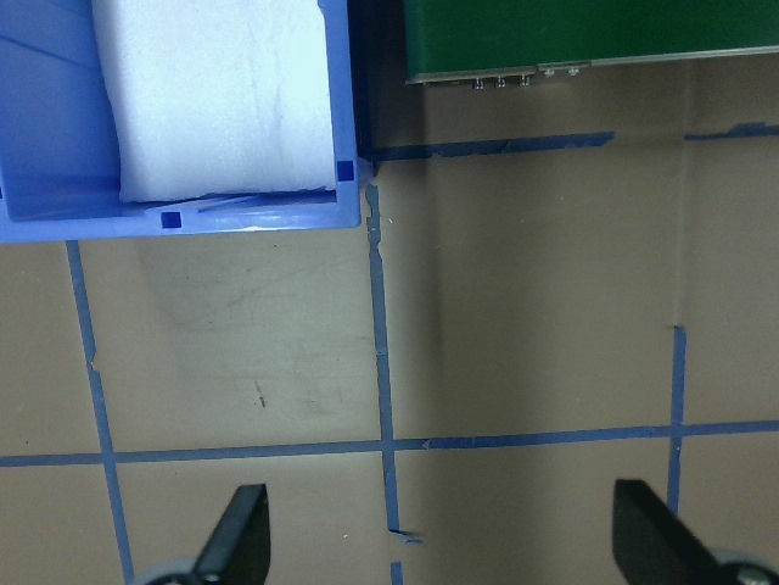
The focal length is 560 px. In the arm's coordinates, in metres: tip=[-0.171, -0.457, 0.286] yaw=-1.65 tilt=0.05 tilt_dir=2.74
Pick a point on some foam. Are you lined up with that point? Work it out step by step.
Foam: at (217, 84)
Where the gripper would land: (416, 306)
Gap right in the image: about -0.137 m
Gap up in the image: about 0.167 m
Image right, in the arm's axes = (cos(yaw), sin(yaw)) = (cos(-1.65), sin(-1.65)) = (-0.079, -0.997)
Image up, in the arm's axes = (-sin(yaw), cos(yaw)) = (0.997, -0.079)
Move = gap right * image right + gap up * image up = -0.137 * (-0.079, -0.997) + 0.167 * (0.997, -0.079) = (0.177, 0.123) m
New position = tip + move = (-0.171, -0.457) + (0.177, 0.123) = (0.006, -0.334) m
Length of the move = sqrt(0.177^2 + 0.123^2) = 0.216 m
Lined up (within 0.02 m)? 0.216 >= 0.02, so no
